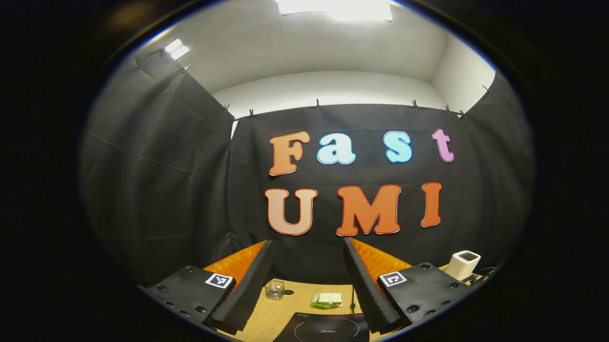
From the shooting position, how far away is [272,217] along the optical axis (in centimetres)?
77.3

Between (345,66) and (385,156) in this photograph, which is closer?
(385,156)

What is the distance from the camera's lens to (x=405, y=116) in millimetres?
740

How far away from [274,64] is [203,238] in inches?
93.87

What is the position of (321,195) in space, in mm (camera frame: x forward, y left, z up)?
(734, -84, -137)

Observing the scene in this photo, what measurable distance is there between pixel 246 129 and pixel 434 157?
121.1 cm

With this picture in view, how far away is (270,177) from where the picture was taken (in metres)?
0.830

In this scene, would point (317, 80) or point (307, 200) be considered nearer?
point (307, 200)

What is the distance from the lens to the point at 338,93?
1563 mm

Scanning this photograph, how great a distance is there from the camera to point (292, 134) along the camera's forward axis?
86.9 centimetres

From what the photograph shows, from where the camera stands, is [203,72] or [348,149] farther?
[203,72]

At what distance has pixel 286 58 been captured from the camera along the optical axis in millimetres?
1535

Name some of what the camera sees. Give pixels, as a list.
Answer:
- cooktop (323, 328)
- small clear cup (274, 289)

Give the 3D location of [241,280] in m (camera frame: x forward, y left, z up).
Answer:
(0.067, 0.040, -0.079)

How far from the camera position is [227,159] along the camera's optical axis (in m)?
0.900

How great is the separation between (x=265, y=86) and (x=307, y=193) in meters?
1.980

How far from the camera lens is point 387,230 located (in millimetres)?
606

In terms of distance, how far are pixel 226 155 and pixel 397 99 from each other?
191.6 centimetres
